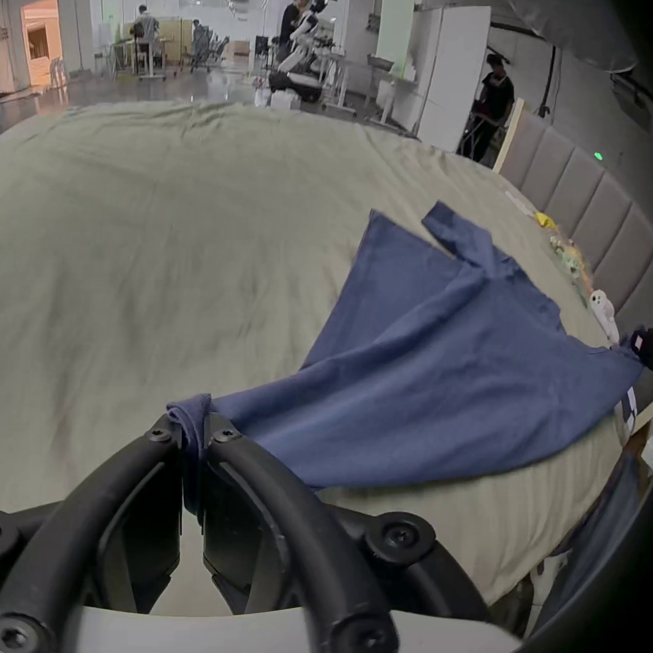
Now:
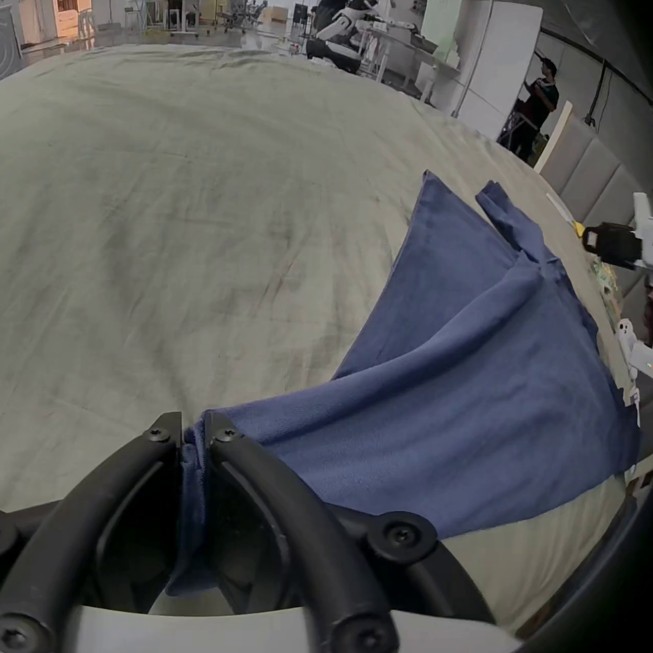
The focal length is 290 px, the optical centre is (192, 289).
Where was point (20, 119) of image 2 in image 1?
[19, 191]
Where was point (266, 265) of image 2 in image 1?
[238, 314]
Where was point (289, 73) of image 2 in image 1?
[251, 126]
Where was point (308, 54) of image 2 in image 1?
[272, 87]
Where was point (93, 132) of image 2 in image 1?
[90, 208]
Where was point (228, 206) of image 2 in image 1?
[207, 270]
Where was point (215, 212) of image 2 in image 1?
[198, 276]
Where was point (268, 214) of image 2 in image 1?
[237, 273]
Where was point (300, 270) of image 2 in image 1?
[264, 314]
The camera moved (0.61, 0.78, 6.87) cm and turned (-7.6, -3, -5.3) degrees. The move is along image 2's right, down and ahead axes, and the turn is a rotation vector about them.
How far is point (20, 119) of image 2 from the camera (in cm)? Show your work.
Same point in image 1: (19, 191)
Lens distortion: too large to triangulate
Estimated depth ≈ 33.2 cm
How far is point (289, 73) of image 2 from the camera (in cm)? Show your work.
Same point in image 1: (251, 126)
Lens distortion: too large to triangulate
Estimated depth ≈ 49.3 cm
